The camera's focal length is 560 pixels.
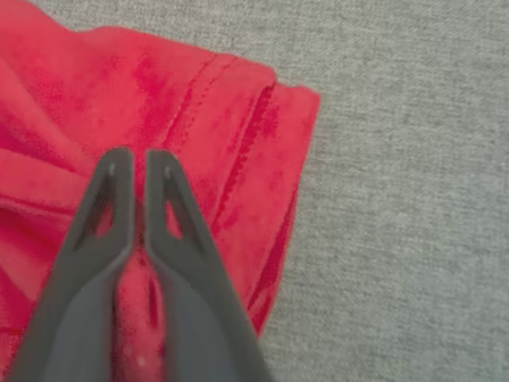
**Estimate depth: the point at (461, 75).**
Approx. 0.168 metres.

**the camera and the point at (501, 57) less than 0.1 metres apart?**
No.

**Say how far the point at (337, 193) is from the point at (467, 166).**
Approx. 0.034 metres.

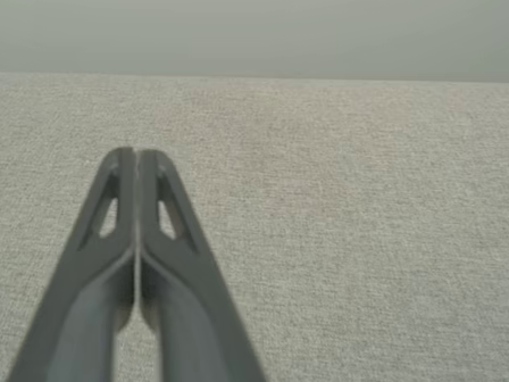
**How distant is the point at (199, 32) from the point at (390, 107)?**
Approx. 0.298 metres.

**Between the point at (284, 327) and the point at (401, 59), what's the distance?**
Approx. 0.475 metres.

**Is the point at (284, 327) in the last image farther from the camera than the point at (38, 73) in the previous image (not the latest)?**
Yes.

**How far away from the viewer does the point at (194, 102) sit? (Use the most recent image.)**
Approx. 0.418 metres.

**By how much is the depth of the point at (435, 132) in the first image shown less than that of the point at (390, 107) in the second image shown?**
0.269 metres.

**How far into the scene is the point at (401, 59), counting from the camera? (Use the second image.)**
Approx. 0.664 metres.

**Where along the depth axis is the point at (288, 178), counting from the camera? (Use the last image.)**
Approx. 0.344 metres.

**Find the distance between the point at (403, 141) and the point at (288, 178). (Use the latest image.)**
Approx. 0.093 metres.

